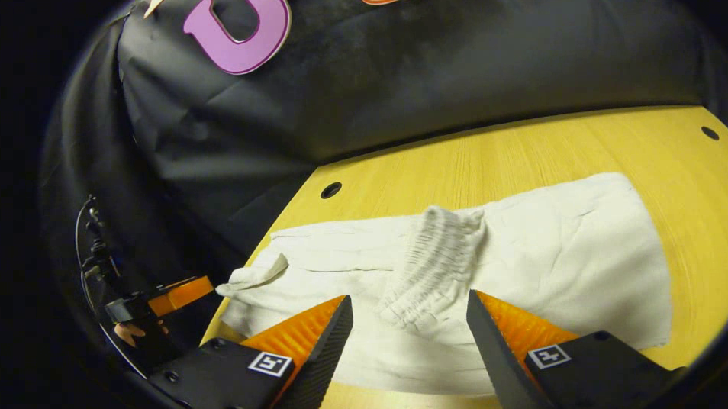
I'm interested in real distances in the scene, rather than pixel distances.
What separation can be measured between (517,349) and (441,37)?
1.407ft

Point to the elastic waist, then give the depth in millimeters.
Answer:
(438,259), 224 millimeters

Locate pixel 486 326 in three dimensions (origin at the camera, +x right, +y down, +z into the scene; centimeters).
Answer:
(5.9, 7.2, 9.8)

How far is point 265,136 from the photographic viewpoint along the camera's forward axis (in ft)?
1.667

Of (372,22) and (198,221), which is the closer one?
(372,22)

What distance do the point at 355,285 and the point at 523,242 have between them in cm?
20.6

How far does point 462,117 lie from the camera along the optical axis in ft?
1.343

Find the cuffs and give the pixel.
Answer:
(251, 274)

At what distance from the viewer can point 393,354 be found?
0.626 feet

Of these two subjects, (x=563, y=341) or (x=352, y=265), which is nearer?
(x=563, y=341)

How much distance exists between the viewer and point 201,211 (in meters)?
0.665

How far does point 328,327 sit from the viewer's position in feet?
0.360

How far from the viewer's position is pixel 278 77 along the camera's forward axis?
396 mm

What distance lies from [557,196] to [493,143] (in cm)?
21.6

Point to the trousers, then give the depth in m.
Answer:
(571, 259), 0.162 m

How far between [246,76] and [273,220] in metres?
0.488

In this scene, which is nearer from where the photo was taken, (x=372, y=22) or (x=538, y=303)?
(x=538, y=303)

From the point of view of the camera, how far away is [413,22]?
27.3cm

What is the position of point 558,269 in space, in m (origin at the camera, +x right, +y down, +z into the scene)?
(0.173, 0.071, 0.163)

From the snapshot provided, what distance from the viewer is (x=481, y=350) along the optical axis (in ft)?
0.316
